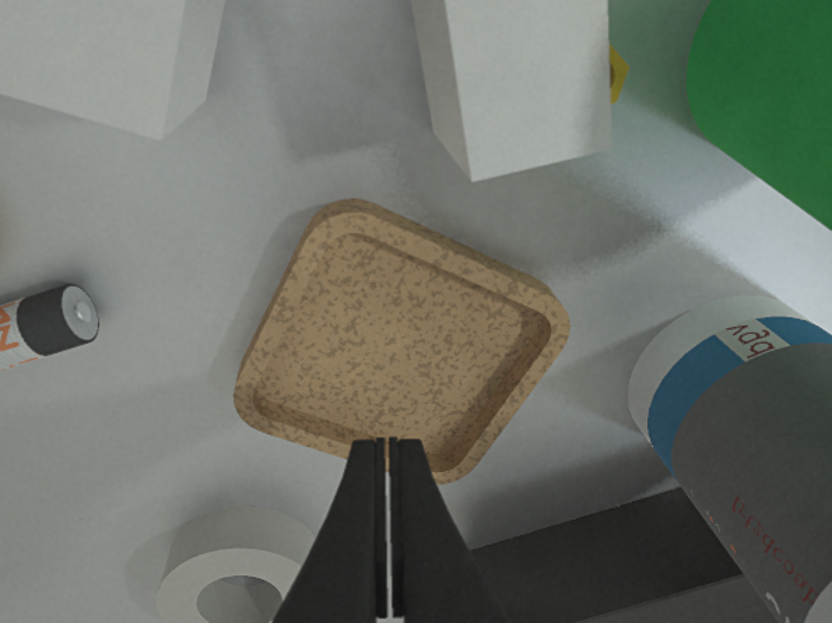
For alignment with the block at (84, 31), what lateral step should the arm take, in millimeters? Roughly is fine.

left by 54

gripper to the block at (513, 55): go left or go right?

right

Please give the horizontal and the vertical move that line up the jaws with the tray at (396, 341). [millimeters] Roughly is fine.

right by 4 and up by 3

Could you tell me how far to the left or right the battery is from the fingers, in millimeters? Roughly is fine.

left by 104

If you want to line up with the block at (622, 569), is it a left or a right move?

right

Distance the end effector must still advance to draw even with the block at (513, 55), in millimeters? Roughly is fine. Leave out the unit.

7

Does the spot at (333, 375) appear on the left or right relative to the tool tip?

left

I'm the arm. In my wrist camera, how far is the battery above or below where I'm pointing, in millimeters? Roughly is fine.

up by 21

